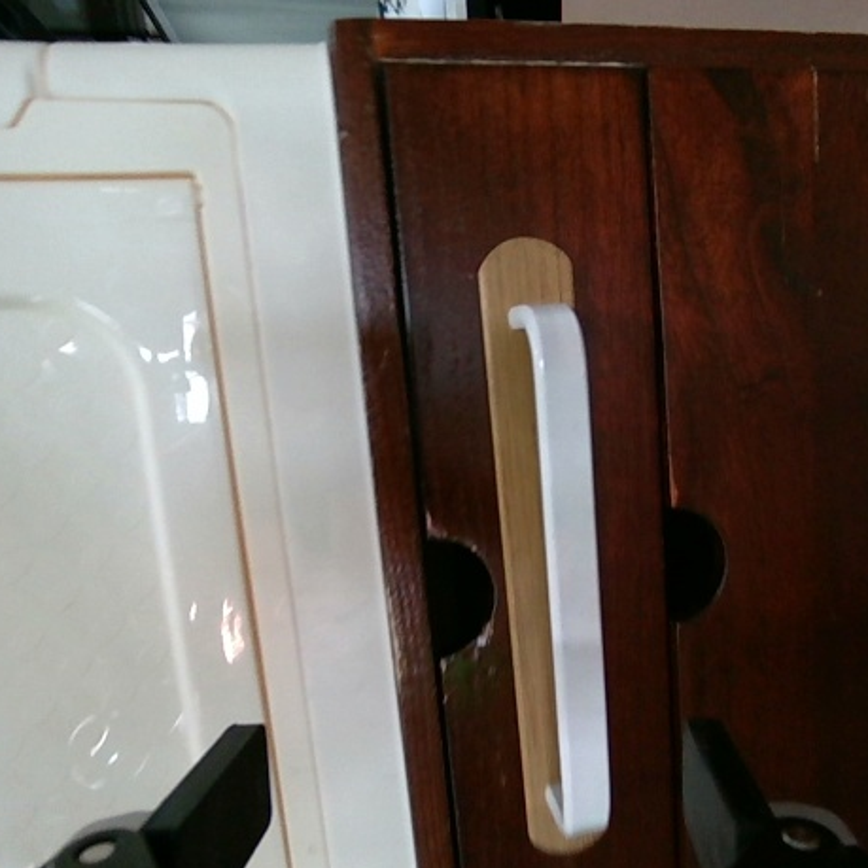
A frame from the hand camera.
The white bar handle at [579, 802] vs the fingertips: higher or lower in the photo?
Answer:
The white bar handle at [579, 802] is lower in the photo.
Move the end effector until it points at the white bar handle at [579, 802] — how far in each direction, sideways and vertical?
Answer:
2.9 cm to the right and 5.9 cm down to line up with the white bar handle.
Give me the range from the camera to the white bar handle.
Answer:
22.1 cm.
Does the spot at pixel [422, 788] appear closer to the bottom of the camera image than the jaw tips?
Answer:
Yes.
